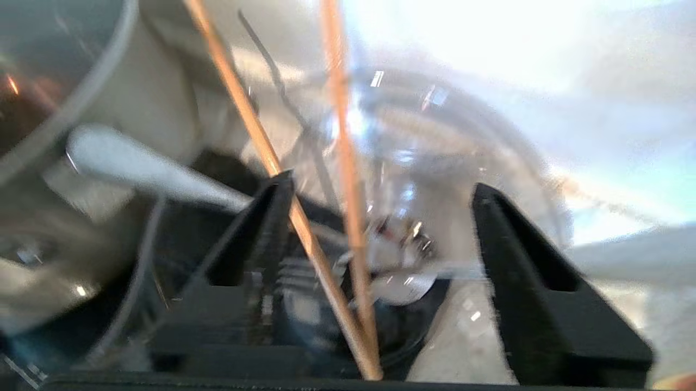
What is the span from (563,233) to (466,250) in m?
0.061

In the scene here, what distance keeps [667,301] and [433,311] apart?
131mm

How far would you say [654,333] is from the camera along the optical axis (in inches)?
7.65

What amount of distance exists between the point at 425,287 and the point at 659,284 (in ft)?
0.433

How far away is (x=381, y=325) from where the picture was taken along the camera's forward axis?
20.2 centimetres

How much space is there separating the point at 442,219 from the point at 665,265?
12.7 cm

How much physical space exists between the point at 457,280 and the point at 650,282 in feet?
0.355

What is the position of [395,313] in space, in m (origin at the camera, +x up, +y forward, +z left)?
(-0.065, 0.204, -0.025)

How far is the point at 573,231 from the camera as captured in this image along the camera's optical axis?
0.223 m

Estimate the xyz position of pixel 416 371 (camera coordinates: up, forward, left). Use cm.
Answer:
(-9.2, 19.1, -3.5)

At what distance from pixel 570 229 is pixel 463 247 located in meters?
0.069

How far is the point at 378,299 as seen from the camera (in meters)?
0.208

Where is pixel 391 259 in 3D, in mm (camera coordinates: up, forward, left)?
(-36, 219, -25)

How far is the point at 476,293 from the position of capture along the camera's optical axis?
0.209m

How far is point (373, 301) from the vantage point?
0.208 m

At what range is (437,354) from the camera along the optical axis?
19.5 cm

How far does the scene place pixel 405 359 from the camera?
19.5cm

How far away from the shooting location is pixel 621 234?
0.709ft
